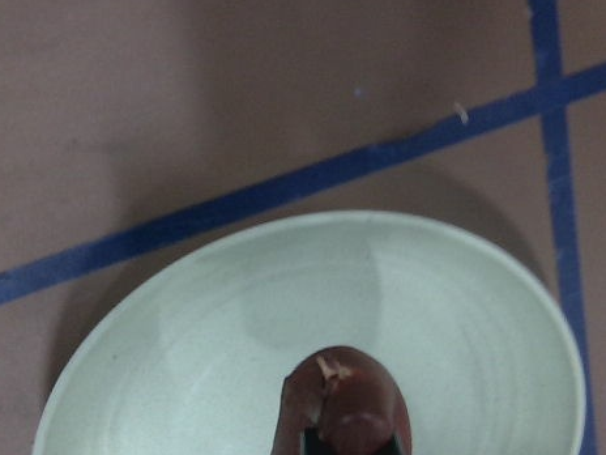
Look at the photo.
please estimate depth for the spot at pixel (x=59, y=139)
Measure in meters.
Looking through the camera, the spot at pixel (x=59, y=139) is about 0.18 meters away.
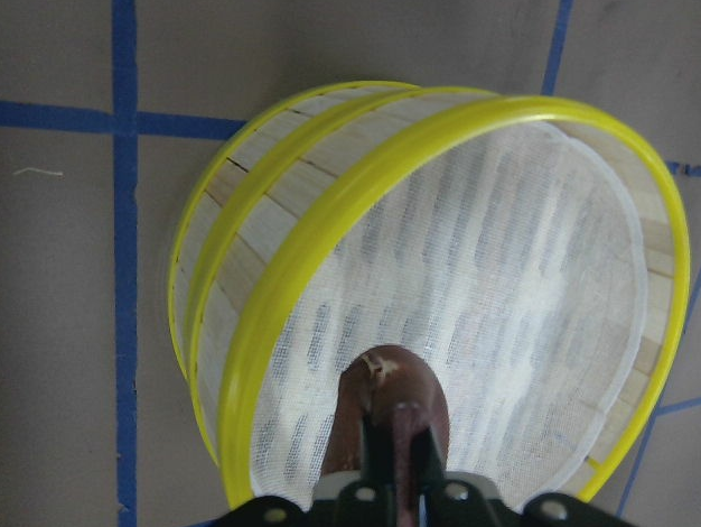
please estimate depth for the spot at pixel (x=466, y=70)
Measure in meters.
Looking through the camera, the spot at pixel (x=466, y=70) is about 0.29 meters away.
